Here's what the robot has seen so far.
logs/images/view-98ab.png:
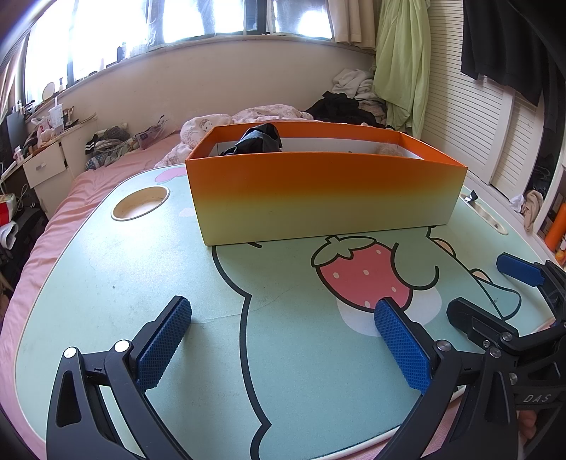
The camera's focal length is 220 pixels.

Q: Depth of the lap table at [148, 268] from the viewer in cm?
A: 14.8 cm
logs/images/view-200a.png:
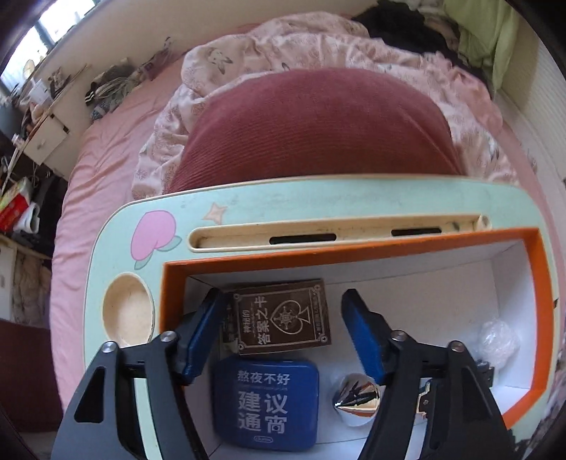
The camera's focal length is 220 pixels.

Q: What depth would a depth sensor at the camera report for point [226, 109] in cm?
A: 19.7 cm
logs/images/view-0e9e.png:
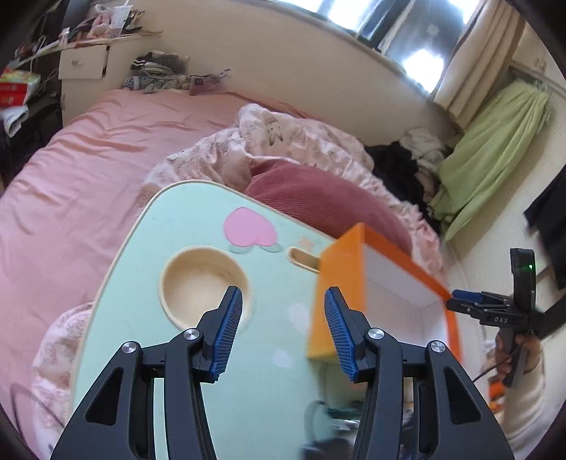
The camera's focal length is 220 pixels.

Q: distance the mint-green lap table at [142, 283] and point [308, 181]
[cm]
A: 28.3 cm
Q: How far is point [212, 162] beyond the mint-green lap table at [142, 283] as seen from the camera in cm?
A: 32.4 cm
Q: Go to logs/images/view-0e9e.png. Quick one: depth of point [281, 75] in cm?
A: 90.8 cm
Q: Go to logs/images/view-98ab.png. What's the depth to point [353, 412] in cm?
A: 7.6 cm
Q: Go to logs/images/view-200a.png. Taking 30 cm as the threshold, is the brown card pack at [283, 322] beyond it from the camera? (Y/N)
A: N
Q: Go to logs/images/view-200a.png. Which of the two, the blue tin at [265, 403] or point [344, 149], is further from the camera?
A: Point [344, 149]
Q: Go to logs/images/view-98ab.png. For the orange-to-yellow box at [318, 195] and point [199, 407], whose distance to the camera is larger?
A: The orange-to-yellow box at [318, 195]
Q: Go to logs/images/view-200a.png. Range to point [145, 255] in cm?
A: 18.7 cm
